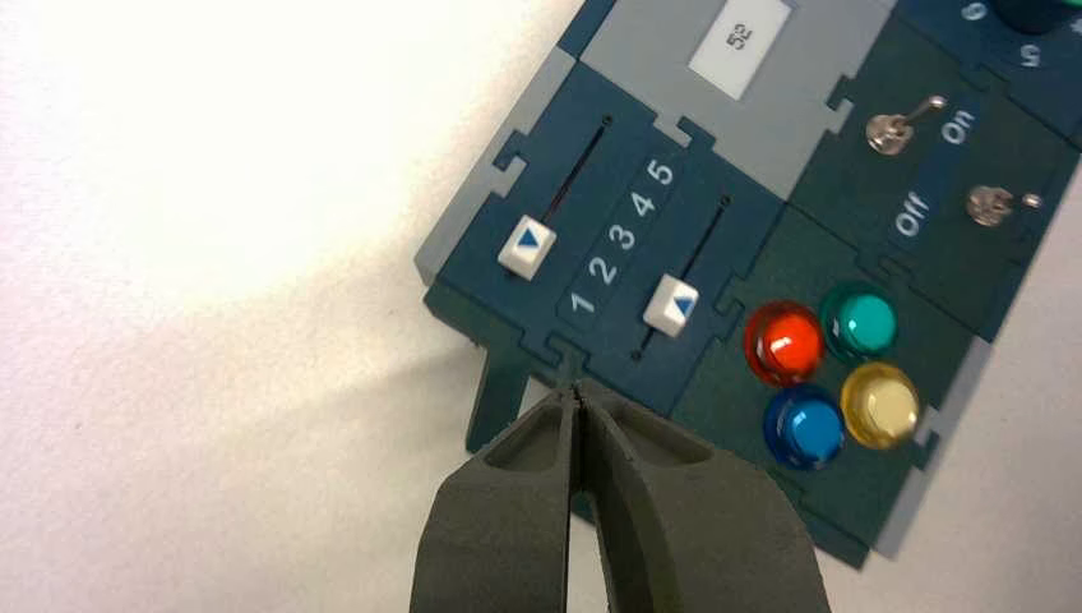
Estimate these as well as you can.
Input: How wide must the gripper open to fit around the top slider near (526, 247) in millimetres? No need to be exact. Write numbers in words.
Output: Fourteen millimetres.
Input: what depth is the top slider near (526, 247) at
In millimetres, please. No need to be exact. Write numbers in words.
Output: One hundred eighty-nine millimetres.
